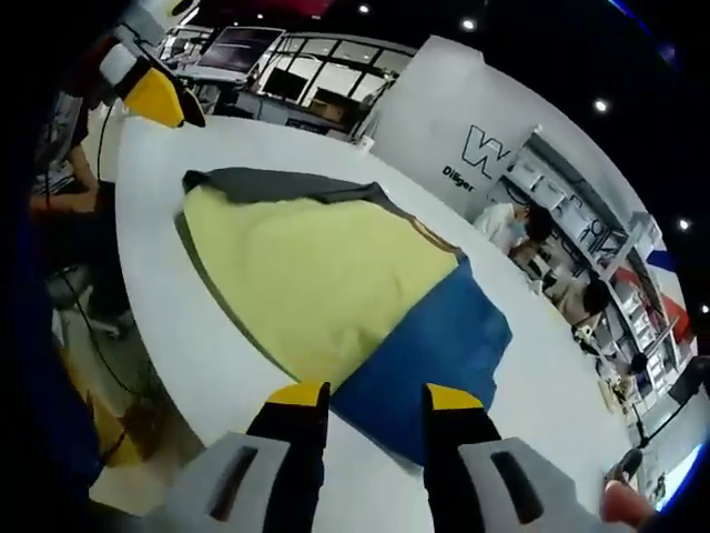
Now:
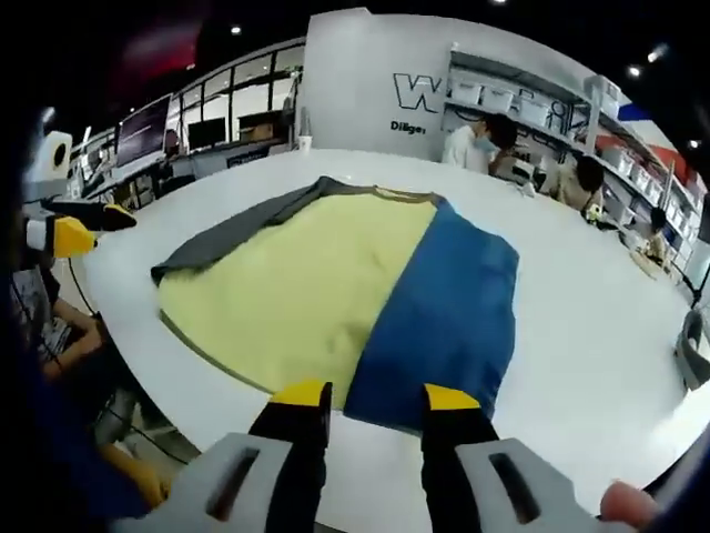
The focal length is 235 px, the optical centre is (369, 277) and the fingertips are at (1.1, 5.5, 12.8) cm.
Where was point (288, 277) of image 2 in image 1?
[317, 255]
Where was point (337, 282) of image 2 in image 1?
[359, 285]
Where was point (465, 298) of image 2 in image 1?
[459, 351]
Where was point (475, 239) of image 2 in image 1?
[482, 306]
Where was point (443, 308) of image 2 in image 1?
[441, 351]
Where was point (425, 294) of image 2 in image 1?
[427, 334]
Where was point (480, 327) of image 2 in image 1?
[464, 382]
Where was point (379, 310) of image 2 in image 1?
[390, 329]
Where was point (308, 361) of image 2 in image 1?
[311, 345]
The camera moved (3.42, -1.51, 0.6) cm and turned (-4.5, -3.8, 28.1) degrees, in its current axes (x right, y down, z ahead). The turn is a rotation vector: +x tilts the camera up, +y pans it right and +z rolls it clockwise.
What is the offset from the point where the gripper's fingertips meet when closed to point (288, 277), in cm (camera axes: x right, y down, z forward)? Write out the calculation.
Match in image 1: (317, 255)
Lens distortion: small
Without the rotation = (317, 255) rotated by (4.5, 3.8, -28.1) degrees = (324, 261)
Parallax in x = 324 − 288 = 36 px
Pixels from centre = 324 − 369 = -45 px
Depth = (focal length × move right − pixels from centre × move ahead) ÷ parallax = (235 × 3.42 − (-45) × 0.6) ÷ 36 = (803.7 − (-27)) ÷ 36 = 830.7 ÷ 36 = 23.1 cm
Right of the camera ≈ -8.2 cm
Down from the camera ≈ -0.1 cm
Offset = (right, down, depth) − fingertips = (-8.2, -0.1, 23.1) − (1.1, 5.5, 12.8) = (-9.3, -5.6, 10.3) cm
Between the fingers? no
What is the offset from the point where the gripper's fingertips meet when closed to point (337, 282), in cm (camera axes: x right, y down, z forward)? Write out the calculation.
Match in image 1: (359, 285)
Lens distortion: small
Without the rotation = (359, 285) rotated by (4.5, 3.8, -28.1) degrees = (374, 267)
Parallax in x = 374 − 337 = 37 px
Pixels from centre = 374 − 369 = 5 px
Depth = (focal length × move right − pixels from centre × move ahead) ÷ parallax = (235 × 3.42 − 5 × 0.6) ÷ 37 = (803.7 − 3) ÷ 37 = 800.7 ÷ 37 = 21.6 cm
Right of the camera = (x − centre x) × depth ÷ focal length = (337 − 369) × 21.6 ÷ 235 = -2.9 cm
Down from the camera = (y − centre y) × depth ÷ focal length = (282 − 277) × 21.6 ÷ 235 = 0.5 cm
Offset = (right, down, depth) − fingertips = (-2.9, 0.5, 21.6) − (1.1, 5.5, 12.8) = (-4.0, -5.0, 8.8) cm
Between the fingers? no
